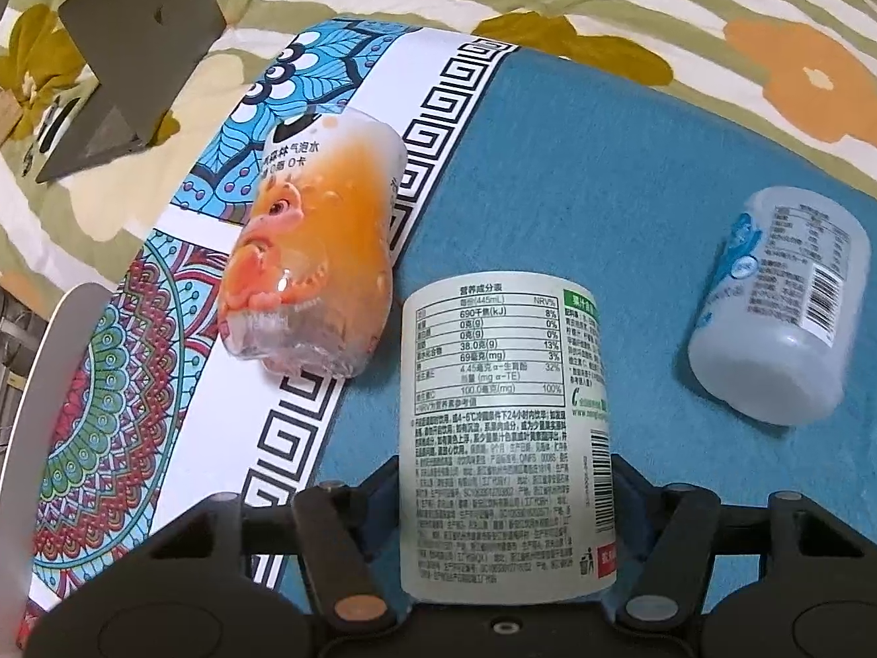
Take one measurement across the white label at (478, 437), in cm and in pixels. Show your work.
Physical size: about 5.2 cm
Edges: (400, 439), (607, 436)
Apparent size = sqrt((607 - 400)^2 + (439 - 436)^2) = 207 px
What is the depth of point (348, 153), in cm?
14.7
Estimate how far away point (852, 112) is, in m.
0.491
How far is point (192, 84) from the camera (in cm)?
45.0
